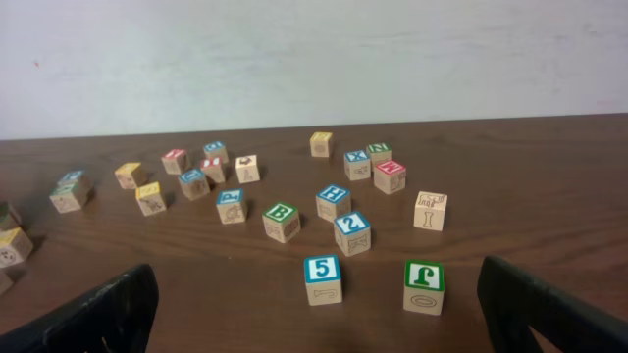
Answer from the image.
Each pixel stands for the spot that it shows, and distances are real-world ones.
the point at 480,88 to the point at 391,216 dist: 13.0 inches.
true distance the point at 489,85 to the point at 510,28: 3.6 inches.
depth at the point at 480,88: 21.6 inches.
the point at 489,85 vs the point at 391,216 closest: The point at 391,216.
the point at 246,100 range from camera: 24.4 inches.
the point at 105,65 camera distance: 24.5 inches.
depth reading for the point at 510,28: 19.5 inches.
